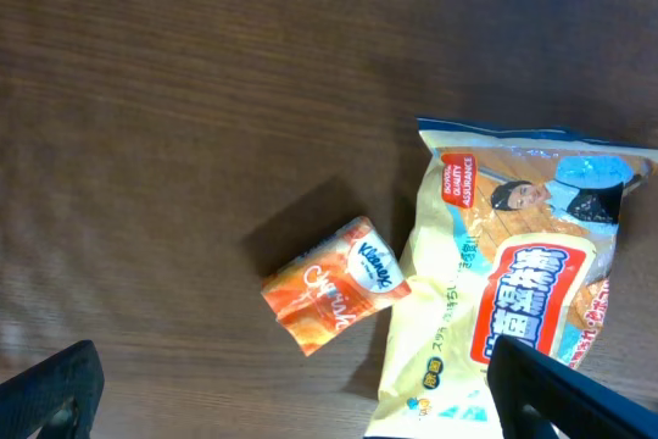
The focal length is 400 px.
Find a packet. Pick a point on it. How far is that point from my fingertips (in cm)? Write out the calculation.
Where the fingertips would meet: pixel (294, 360), depth ≈ 9.5 cm
Packet: pixel (509, 251), depth ≈ 21.7 cm
Forward = object depth - fingertip depth = 21.7 - 9.5 = 12.2 cm
Right of the fingertips ≈ 11.8 cm
Down from the fingertips ≈ -1.6 cm
Total distance = sqrt(forward^2 + right^2 + down^2) = sqrt(12.2^2 + 11.8^2 + (-1.6)^2) = 17.0 cm
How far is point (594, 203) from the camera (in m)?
0.197
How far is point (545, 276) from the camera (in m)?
0.223
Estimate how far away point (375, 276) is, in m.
0.226
